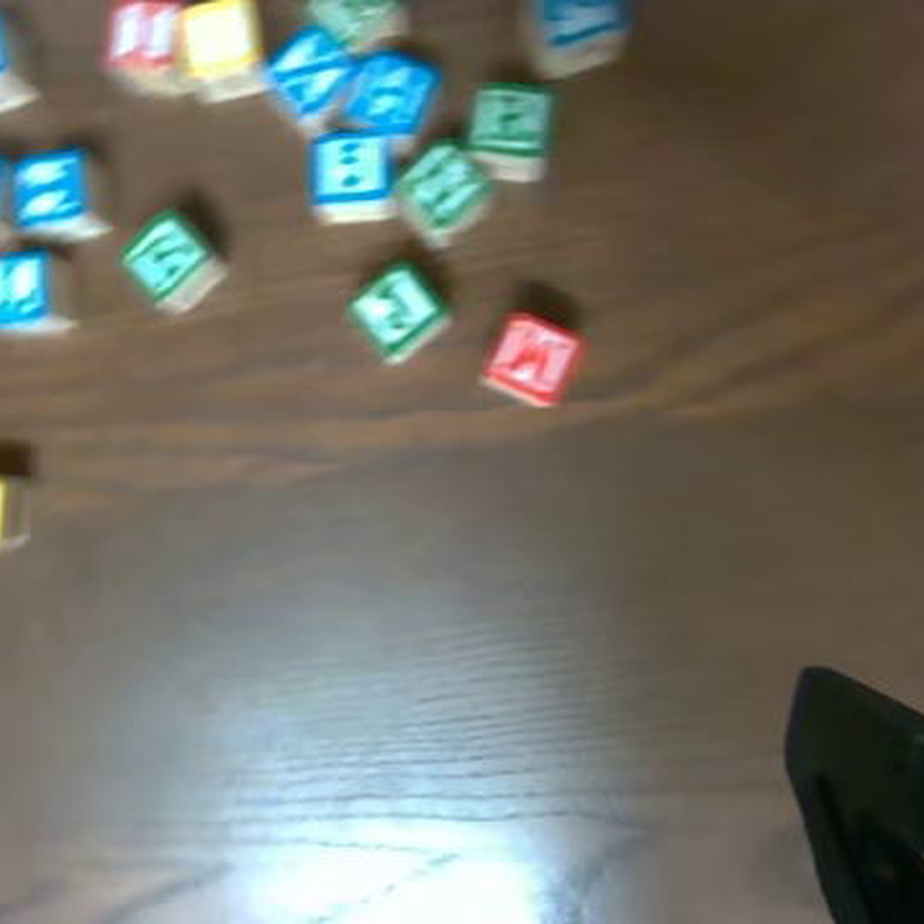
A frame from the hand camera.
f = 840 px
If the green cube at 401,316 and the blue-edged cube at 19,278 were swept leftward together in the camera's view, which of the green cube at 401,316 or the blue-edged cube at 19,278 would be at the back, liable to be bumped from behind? The green cube
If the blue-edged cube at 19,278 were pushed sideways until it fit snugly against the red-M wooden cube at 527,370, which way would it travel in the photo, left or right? Right
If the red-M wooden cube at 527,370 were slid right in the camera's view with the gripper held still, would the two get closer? No
